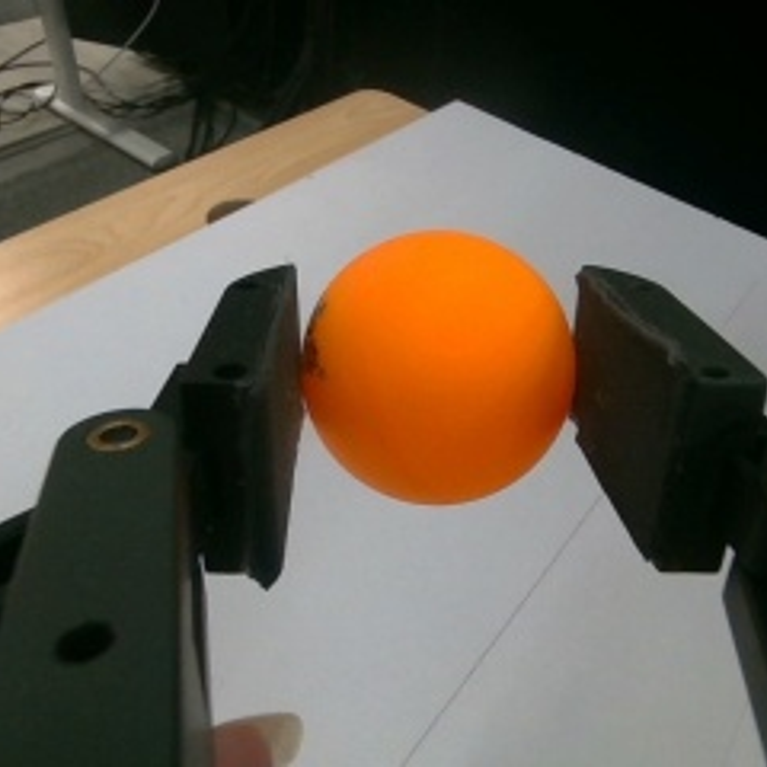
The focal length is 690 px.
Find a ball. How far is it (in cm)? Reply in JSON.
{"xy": [442, 365], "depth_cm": 10.4}
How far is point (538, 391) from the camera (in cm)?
10.8
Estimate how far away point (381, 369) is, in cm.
10.5
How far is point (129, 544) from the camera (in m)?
0.061
